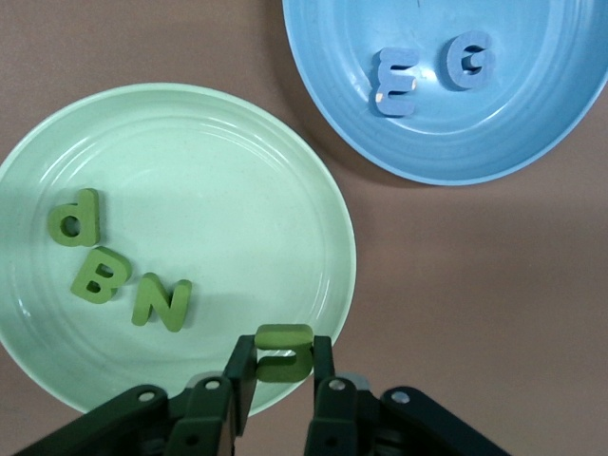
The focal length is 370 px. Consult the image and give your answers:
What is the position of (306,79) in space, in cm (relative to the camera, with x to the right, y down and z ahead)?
(0.0, -7.8, 18.8)

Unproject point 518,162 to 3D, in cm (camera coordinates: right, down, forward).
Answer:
(12.4, -4.1, 21.4)

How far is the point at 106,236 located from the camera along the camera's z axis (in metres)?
0.21

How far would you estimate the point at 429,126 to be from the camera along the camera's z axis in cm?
22.2

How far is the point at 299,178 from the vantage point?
0.699 feet

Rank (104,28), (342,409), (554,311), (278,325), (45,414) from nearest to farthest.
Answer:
1. (342,409)
2. (278,325)
3. (104,28)
4. (45,414)
5. (554,311)

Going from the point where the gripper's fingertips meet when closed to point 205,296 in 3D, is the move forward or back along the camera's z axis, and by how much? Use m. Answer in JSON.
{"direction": "forward", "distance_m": 0.065}

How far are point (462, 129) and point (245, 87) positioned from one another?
13.2 centimetres

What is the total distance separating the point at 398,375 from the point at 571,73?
0.729ft

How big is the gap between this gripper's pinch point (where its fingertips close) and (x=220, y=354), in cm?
8.9

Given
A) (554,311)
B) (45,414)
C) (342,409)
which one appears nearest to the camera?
(342,409)

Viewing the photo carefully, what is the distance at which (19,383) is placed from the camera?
226mm

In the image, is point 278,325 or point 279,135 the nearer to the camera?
point 278,325

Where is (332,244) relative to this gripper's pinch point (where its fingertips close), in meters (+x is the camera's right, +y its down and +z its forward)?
(0.025, -0.055, 0.057)

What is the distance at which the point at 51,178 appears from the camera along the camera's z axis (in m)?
0.19

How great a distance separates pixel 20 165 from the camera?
179mm

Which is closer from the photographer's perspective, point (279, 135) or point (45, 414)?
point (279, 135)

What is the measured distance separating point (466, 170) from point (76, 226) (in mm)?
227

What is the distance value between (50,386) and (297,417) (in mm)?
154

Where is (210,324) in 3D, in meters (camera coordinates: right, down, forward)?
(-0.061, 0.059, 0.233)

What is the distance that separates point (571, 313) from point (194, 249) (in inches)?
10.93

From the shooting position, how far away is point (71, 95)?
0.20 metres

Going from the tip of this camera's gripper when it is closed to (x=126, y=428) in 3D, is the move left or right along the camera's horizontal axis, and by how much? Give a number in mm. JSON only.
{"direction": "left", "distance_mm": 38}

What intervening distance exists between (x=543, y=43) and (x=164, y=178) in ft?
0.78

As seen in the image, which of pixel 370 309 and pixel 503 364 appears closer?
pixel 370 309

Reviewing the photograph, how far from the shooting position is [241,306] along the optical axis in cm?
23.4

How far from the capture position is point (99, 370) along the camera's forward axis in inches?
8.65
